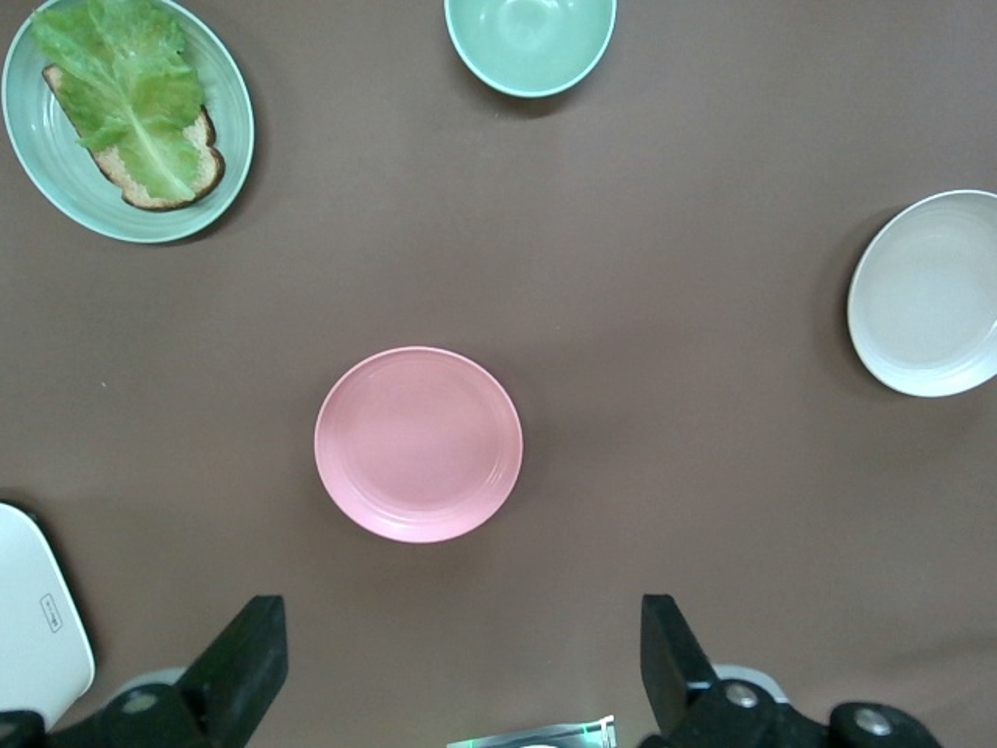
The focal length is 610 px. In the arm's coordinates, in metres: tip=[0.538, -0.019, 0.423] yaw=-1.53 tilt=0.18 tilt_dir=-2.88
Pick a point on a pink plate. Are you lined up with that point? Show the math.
Pink plate: pixel (418, 443)
Spot straight below the gripper: (473, 331)
Offset right in the image ~ -0.060 m
Offset up in the image ~ -0.111 m
Image right, in the arm's axes = (cos(yaw), sin(yaw)) = (cos(-1.53), sin(-1.53)) = (0.041, -0.999)
Image up, in the arm's axes = (-sin(yaw), cos(yaw)) = (0.999, 0.041)
Move = offset right * image right + offset up * image up = -0.060 * (0.041, -0.999) + (-0.111) * (0.999, 0.041) = (-0.113, 0.055) m
New position = tip + move = (0.538, -0.019) + (-0.113, 0.055) = (0.425, 0.036) m
Length of the move = sqrt((-0.113)**2 + 0.055**2) = 0.126 m
Lined up (within 0.02 m)? 0.126 >= 0.02, so no
